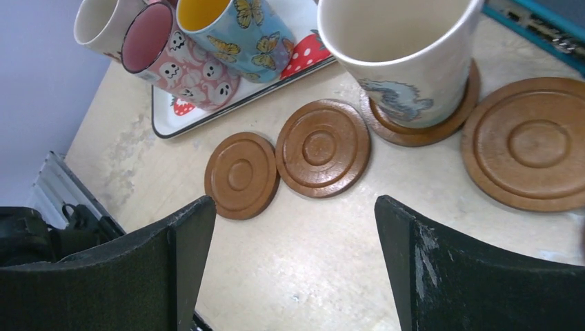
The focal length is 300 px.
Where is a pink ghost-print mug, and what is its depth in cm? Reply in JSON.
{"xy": [165, 58], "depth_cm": 31.4}
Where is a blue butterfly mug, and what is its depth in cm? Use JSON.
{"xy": [236, 27], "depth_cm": 29.3}
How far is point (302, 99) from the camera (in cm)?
36.0
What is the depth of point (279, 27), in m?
0.338
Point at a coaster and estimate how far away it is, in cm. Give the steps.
Location: (323, 137)
Edges: (281, 174), (364, 123)
Span in pixels = sqrt((364 - 281)^2 + (174 - 123)^2) = 97 px
Actual span: about 10.7 cm
Distance from the camera = focal length * actual span / span in pixels = 300 * 10.7 / 97 = 33.1 cm
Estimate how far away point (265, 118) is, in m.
0.380
